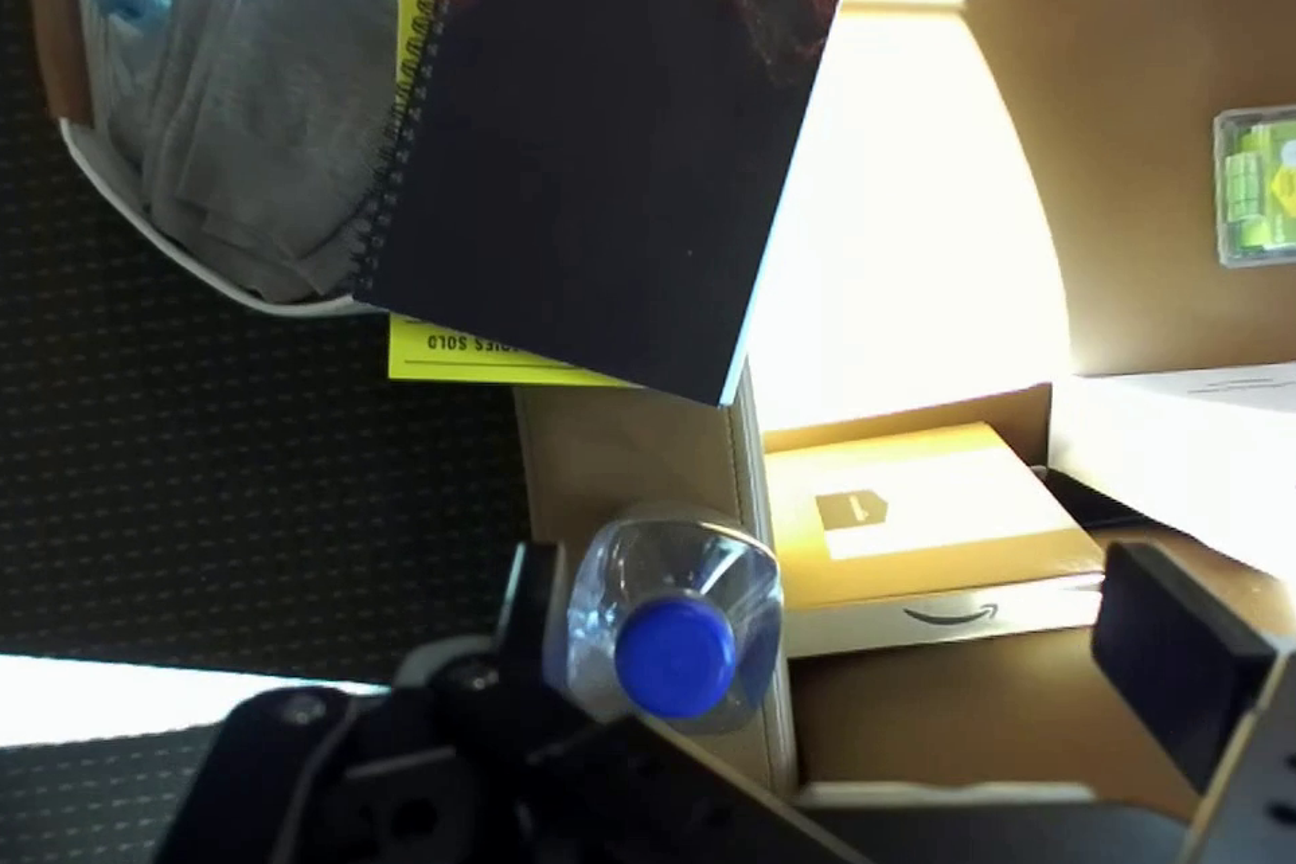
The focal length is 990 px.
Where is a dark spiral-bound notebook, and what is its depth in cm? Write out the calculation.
Pixel: (569, 210)
Endpoints: (399, 104), (777, 203)
Size in the image = sqrt((777 - 399)^2 + (203 - 104)^2) = 391 px
Physical size: about 15.2 cm
Depth = focal length * physical size / size in the image = 990 * 15.2 / 391 = 38.5 cm
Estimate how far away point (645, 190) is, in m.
0.38
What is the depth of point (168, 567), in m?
1.09
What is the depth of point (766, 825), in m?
0.09
